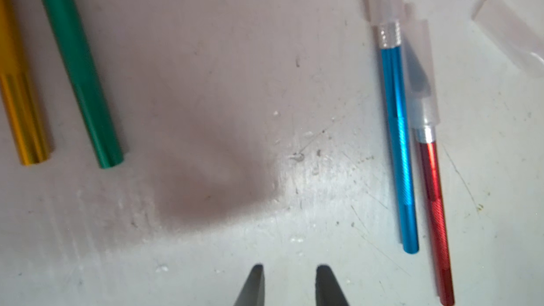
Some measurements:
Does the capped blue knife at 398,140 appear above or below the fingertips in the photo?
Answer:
above
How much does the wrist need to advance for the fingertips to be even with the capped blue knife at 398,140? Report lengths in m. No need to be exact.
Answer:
0.04
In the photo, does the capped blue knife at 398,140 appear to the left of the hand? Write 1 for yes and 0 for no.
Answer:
0
